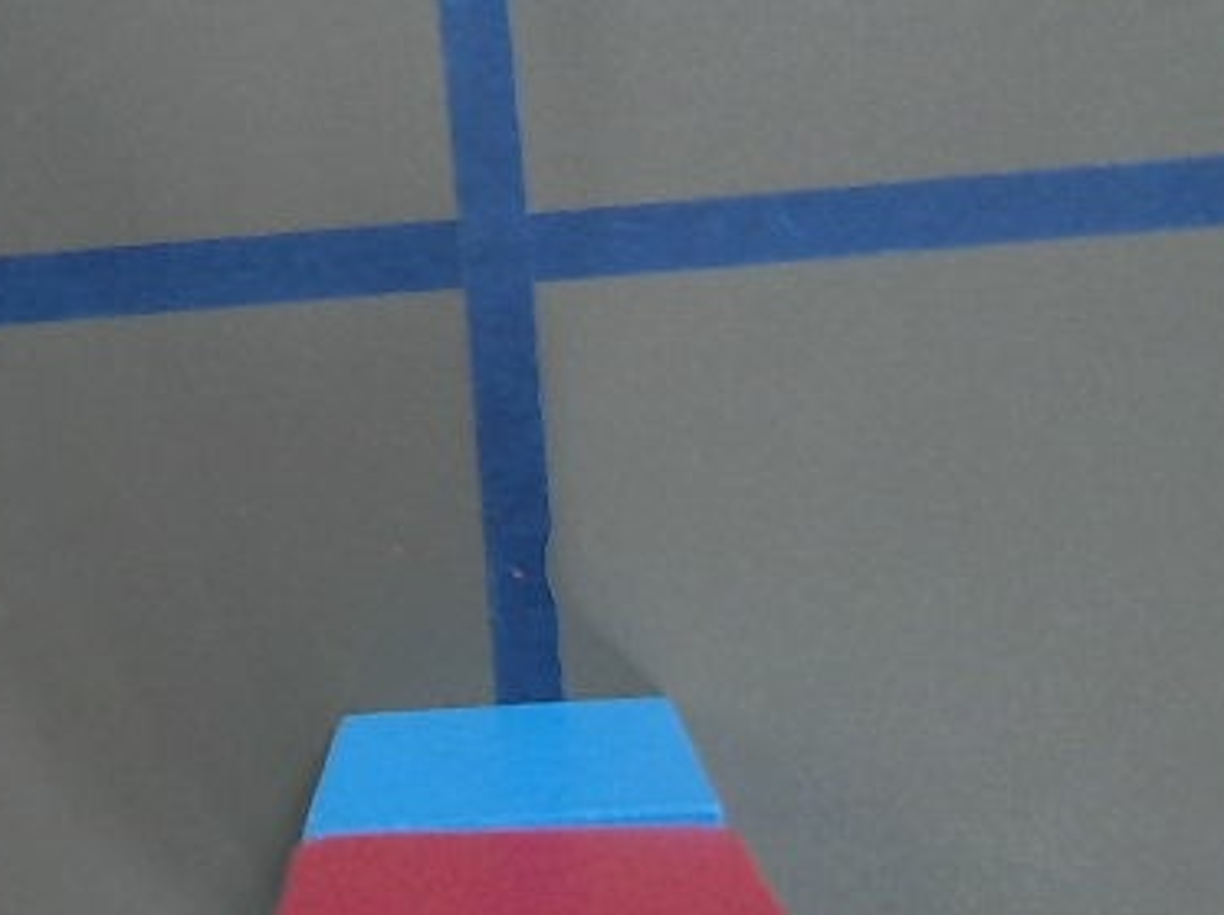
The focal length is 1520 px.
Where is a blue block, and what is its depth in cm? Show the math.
Pixel: (405, 762)
Opposite edges: (327, 773), (698, 761)
Span in pixels = sqrt((698 - 327)^2 + (773 - 761)^2) = 371 px
Real span: about 4.7 cm
Distance = focal length * real span / span in pixels = 1520 * 4.7 / 371 = 19.3 cm
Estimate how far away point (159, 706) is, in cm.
22.5
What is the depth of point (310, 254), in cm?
22.0
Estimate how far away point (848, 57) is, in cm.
21.6
